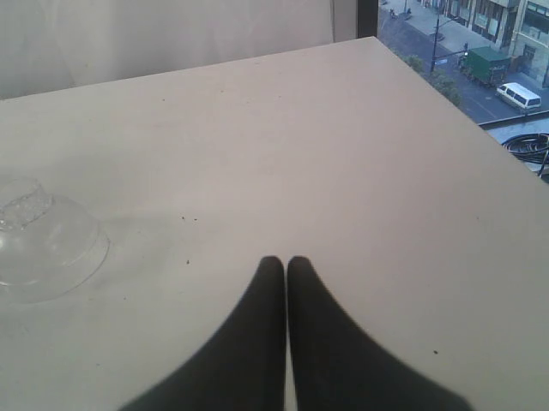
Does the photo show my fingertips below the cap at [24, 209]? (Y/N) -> Y
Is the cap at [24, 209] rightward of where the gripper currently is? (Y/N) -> N
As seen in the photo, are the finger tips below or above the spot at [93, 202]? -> below
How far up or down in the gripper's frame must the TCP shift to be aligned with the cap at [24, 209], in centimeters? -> down by 6.3
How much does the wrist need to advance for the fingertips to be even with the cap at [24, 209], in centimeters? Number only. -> 21.7
